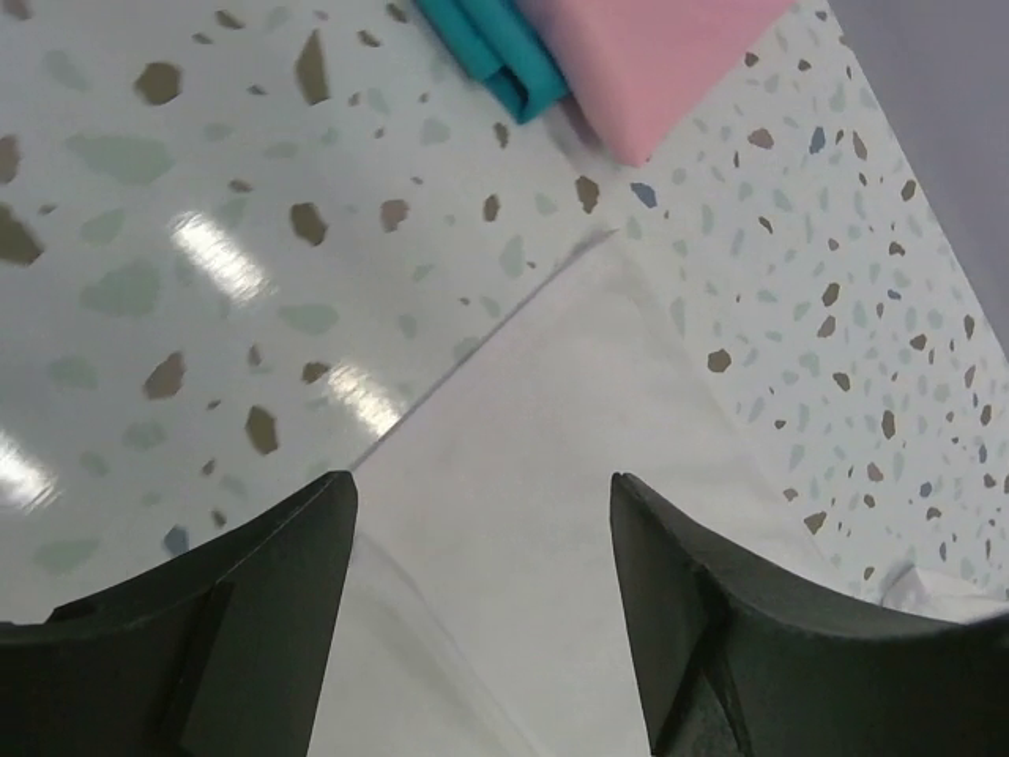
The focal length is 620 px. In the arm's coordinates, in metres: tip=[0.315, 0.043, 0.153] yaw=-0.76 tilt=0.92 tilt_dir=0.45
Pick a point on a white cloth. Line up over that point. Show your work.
White cloth: pixel (484, 492)
Where the gripper would land: (354, 436)
Error right in the image ~ 0.064 m
Error up in the image ~ -0.030 m
Image right, in the arm's axes = (cos(yaw), sin(yaw)) = (cos(-0.76), sin(-0.76)) = (0.725, -0.689)
Image up, in the arm's axes = (-sin(yaw), cos(yaw)) = (0.689, 0.725)
Move = error right * image right + error up * image up = 0.064 * (0.725, -0.689) + (-0.030) * (0.689, 0.725) = (0.026, -0.066) m
Goal = tip + move = (0.315, 0.043) + (0.026, -0.066) = (0.341, -0.023) m
Length of the move = sqrt(0.026**2 + (-0.066)**2) = 0.071 m
Lined up before the move (within 0.02 m)? 0.071 >= 0.02, so no
